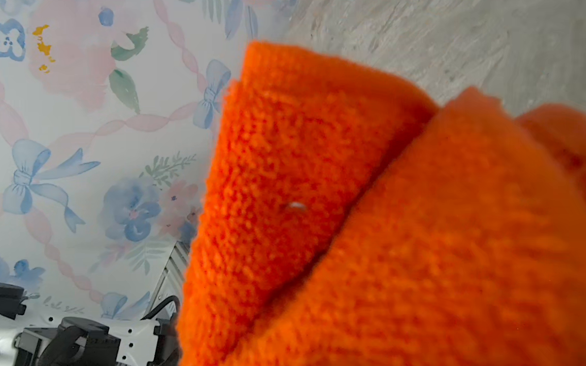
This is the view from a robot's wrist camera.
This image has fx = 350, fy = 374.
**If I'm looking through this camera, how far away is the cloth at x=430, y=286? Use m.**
approx. 0.057 m

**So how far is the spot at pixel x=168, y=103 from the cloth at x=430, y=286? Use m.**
approx. 0.736 m

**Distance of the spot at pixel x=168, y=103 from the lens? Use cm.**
approx. 71.1 cm

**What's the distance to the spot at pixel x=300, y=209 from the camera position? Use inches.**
approx. 2.6 in

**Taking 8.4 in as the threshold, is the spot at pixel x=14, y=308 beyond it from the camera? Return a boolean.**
true

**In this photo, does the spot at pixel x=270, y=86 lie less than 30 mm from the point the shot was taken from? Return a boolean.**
false

